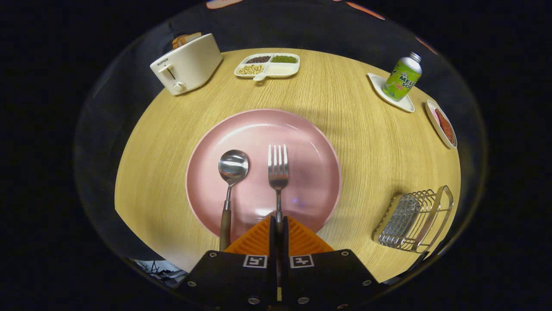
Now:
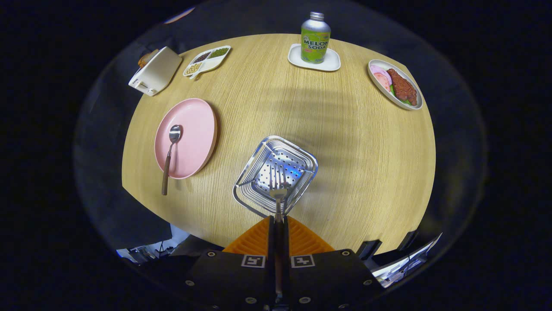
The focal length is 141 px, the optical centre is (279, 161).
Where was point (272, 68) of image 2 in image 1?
[365, 97]
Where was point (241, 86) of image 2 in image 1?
[340, 111]
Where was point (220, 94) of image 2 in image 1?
[312, 114]
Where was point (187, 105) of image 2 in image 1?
[263, 118]
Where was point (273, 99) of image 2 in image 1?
[382, 137]
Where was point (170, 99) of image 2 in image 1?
[212, 104]
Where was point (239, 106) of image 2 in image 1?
[348, 138]
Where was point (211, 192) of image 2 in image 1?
hidden
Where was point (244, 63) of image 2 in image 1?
[328, 82]
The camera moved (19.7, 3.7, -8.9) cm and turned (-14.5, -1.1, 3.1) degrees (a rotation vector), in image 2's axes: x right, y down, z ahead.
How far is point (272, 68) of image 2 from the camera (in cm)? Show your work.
Match in image 1: (365, 97)
Lens distortion: too large to triangulate
Estimated depth ≈ 27.4 cm
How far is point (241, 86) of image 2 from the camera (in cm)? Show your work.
Match in image 1: (340, 111)
Lens distortion: too large to triangulate
Estimated depth ≈ 27.8 cm
